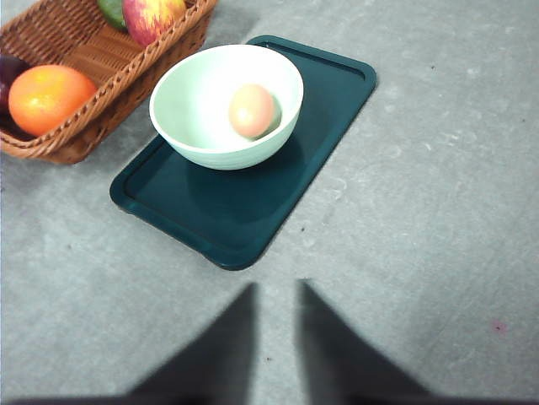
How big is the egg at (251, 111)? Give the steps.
True size: about 5.1 cm
Edges: (245, 136), (258, 85)
Size in the image = sqrt((258 - 245)^2 + (136 - 85)^2) = 53 px
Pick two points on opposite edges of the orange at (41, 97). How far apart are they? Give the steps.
True size: about 7.2 cm
Edges: (15, 121), (74, 69)
Size in the image = sqrt((74 - 15)^2 + (121 - 69)^2) = 79 px
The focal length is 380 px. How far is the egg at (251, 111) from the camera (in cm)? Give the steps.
Depth = focal length * true size / size in the image = 380 * 5.1 / 53 = 36.6 cm
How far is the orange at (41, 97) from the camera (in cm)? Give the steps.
Depth = focal length * true size / size in the image = 380 * 7.2 / 79 = 34.6 cm
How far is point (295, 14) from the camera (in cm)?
49.0
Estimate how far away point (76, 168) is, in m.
0.385
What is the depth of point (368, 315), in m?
0.283
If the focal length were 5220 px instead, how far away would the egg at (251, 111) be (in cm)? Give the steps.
Depth = focal length * true size / size in the image = 5220 * 5.1 / 53 = 502.3 cm
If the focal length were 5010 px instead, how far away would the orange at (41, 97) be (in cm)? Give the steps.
Depth = focal length * true size / size in the image = 5010 * 7.2 / 79 = 456.6 cm
